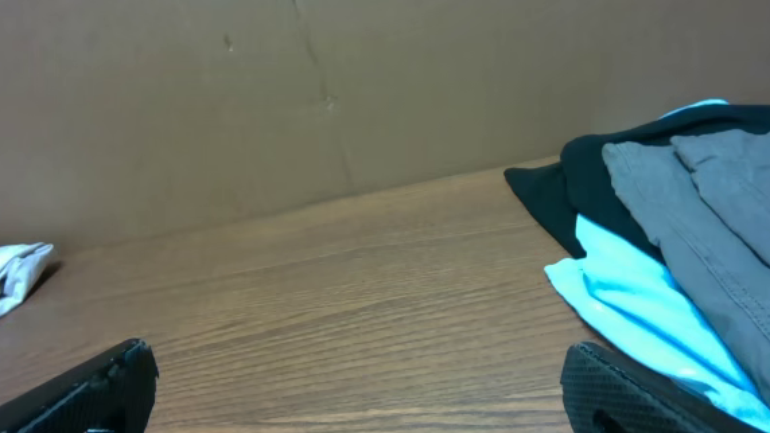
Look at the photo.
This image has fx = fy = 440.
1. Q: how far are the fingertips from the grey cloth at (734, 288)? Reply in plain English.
The grey cloth at (734, 288) lies roughly 29.5 centimeters from the fingertips.
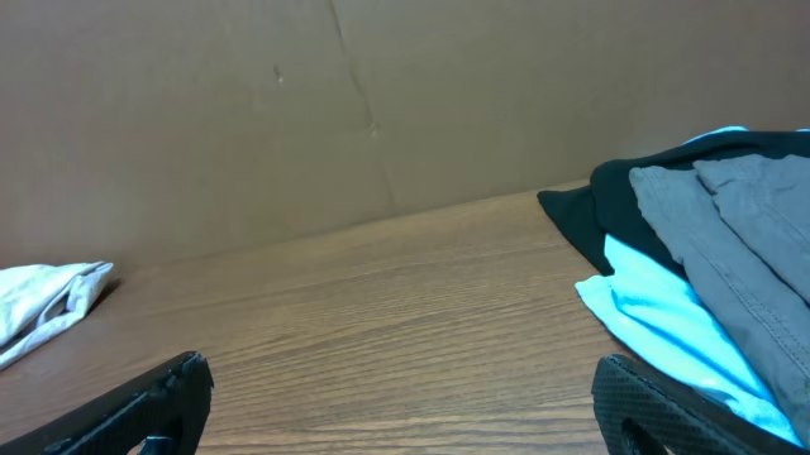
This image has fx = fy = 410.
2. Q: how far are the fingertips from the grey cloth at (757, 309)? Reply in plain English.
The grey cloth at (757, 309) lies roughly 29.1 centimeters from the fingertips.
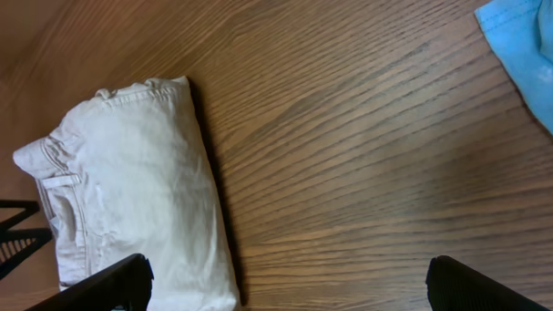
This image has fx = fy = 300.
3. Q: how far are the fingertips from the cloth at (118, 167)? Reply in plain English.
The cloth at (118, 167) lies roughly 27.1 centimeters from the fingertips.
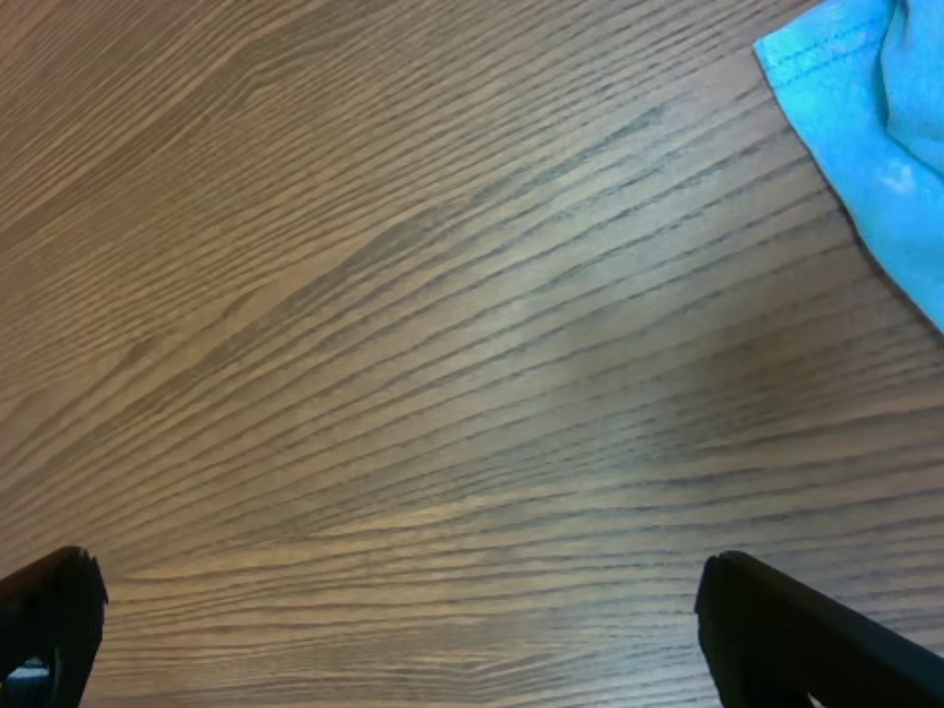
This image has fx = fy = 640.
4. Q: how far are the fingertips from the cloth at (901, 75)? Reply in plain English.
The cloth at (901, 75) lies roughly 20.4 centimeters from the fingertips.
